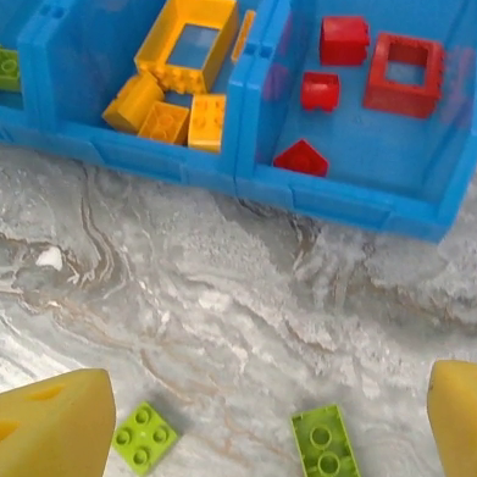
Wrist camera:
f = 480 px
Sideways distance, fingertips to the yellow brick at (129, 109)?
11.1 cm left
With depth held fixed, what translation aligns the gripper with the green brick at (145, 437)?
7.5 cm left; 18.3 cm down
